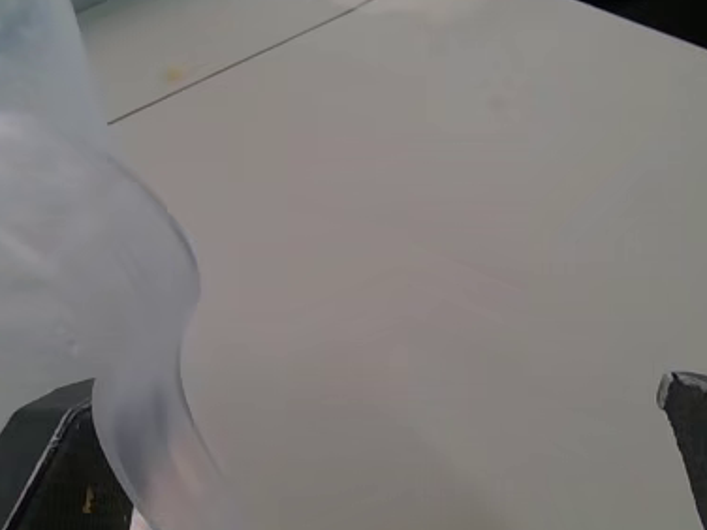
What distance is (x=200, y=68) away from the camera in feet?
0.907

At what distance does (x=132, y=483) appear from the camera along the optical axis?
8.1 centimetres

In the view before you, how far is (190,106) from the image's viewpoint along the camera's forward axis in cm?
25.5

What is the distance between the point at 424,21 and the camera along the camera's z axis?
0.305 meters

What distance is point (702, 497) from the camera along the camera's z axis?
9.0 centimetres

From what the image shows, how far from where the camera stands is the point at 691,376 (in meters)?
0.097
